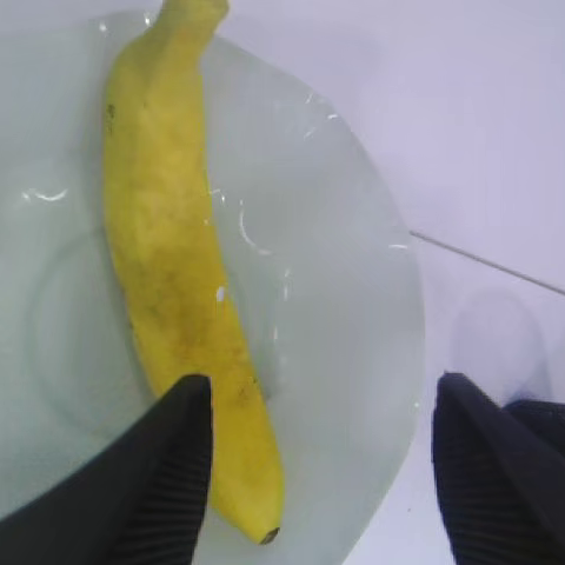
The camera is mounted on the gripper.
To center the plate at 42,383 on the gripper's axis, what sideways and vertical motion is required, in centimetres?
left 10.0 cm, then down 4.3 cm
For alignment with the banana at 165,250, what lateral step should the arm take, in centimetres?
left 5.4 cm
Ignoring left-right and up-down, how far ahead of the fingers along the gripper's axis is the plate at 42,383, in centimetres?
7.8 cm
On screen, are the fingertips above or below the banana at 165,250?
below
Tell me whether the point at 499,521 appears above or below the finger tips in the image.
below
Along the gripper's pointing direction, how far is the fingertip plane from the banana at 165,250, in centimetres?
8.8 cm
